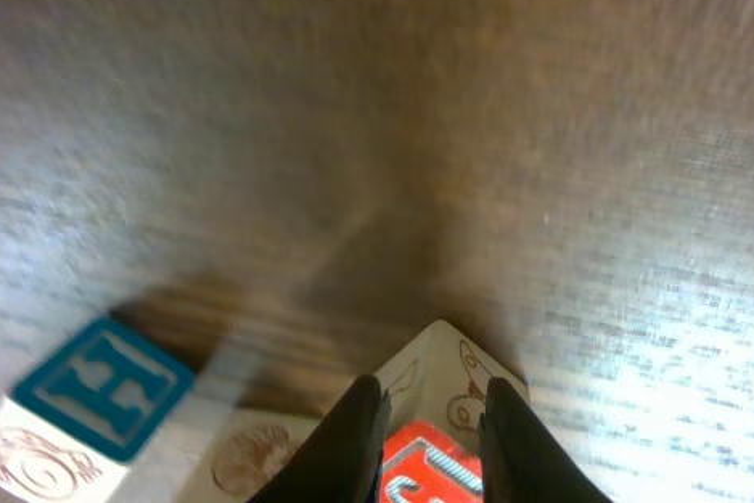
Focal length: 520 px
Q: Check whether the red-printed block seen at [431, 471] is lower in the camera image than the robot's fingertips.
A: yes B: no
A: A
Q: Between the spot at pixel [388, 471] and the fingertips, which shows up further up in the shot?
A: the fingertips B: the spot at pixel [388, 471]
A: A
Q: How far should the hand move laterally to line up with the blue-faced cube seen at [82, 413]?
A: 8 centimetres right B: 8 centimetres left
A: B
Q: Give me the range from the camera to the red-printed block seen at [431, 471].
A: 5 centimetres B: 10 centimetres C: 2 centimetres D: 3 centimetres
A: B
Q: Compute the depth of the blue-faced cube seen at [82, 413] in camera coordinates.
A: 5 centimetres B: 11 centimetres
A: B
